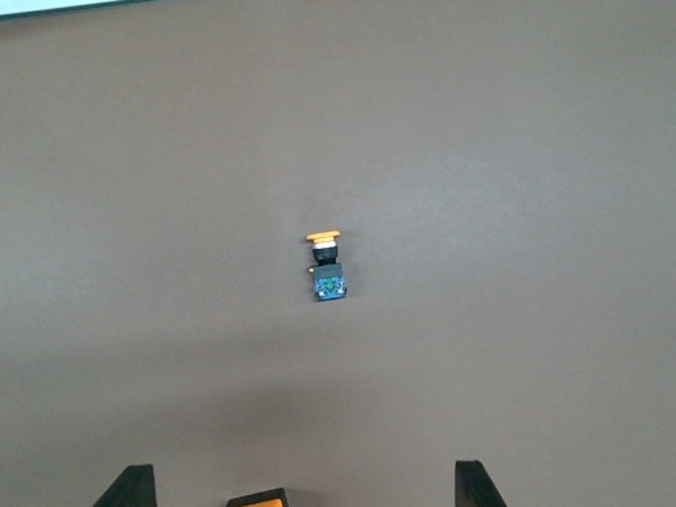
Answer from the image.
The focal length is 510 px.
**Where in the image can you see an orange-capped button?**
(326, 265)

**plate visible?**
nope

